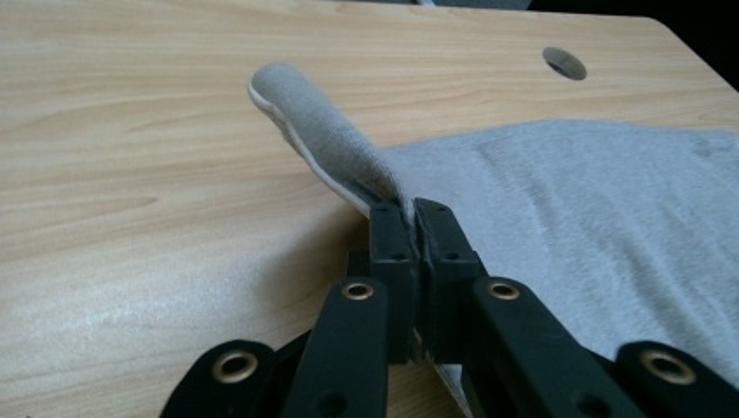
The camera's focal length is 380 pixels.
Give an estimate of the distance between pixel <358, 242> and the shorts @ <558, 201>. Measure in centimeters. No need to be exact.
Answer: My estimate is 15 centimeters.
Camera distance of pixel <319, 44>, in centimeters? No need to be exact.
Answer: Roughly 29 centimeters.
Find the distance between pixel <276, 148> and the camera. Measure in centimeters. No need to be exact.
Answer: It's 23 centimeters away.
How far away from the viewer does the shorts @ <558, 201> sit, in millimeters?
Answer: The depth is 256 millimeters.
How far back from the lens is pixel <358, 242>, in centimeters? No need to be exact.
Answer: 21 centimeters from the camera.
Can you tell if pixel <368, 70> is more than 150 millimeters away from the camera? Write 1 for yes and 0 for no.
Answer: 1
